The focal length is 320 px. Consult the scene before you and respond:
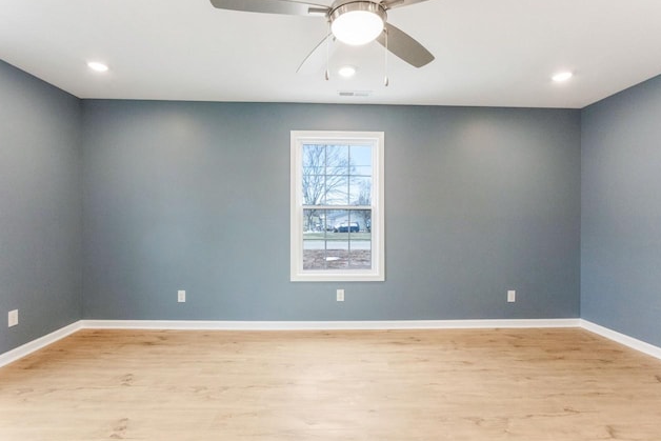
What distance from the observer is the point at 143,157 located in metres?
3.44

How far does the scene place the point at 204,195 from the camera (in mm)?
3471

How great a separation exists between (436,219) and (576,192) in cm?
163

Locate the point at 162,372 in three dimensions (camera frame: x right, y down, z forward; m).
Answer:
(-1.32, 1.19, 2.50)

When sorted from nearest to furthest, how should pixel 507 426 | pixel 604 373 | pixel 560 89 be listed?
pixel 507 426
pixel 604 373
pixel 560 89

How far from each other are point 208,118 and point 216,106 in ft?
0.49

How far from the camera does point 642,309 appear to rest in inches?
117

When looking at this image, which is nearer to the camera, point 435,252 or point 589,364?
point 589,364

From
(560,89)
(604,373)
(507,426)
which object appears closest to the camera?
(507,426)

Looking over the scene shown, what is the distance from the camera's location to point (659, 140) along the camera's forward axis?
2842 mm

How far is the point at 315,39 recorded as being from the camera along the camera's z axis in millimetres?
2268

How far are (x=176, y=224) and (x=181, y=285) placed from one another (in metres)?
0.66

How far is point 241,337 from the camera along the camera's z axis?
3228 millimetres

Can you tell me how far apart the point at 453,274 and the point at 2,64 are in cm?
451

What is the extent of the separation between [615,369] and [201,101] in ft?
14.9

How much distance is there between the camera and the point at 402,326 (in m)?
3.51

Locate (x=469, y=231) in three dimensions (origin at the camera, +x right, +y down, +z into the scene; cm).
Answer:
(156, 12, 358)

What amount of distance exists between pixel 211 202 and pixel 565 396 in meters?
3.47

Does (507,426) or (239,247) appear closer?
(507,426)

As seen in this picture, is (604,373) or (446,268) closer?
(604,373)

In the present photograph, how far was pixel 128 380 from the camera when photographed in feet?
7.75

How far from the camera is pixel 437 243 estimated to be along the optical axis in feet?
11.7

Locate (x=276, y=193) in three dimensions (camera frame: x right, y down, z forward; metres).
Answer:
(-0.59, -0.30, 3.50)
